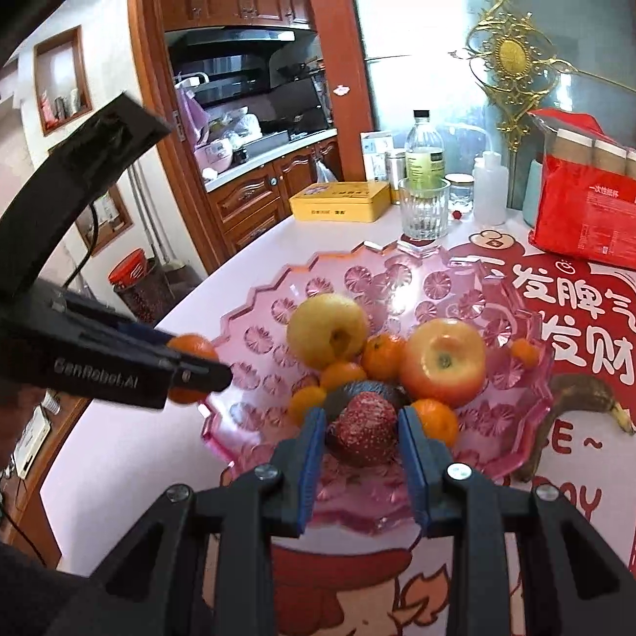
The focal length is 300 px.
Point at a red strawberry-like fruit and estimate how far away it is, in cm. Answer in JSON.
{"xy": [365, 426], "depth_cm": 11.3}
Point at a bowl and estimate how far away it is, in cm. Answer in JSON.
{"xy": [243, 421], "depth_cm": 20.5}
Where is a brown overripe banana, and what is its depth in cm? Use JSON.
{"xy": [580, 396], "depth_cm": 20.2}
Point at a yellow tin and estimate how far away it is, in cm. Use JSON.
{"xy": [341, 200], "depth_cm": 51.3}
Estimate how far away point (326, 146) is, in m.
1.685
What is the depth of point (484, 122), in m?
0.450
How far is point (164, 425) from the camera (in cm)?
26.6
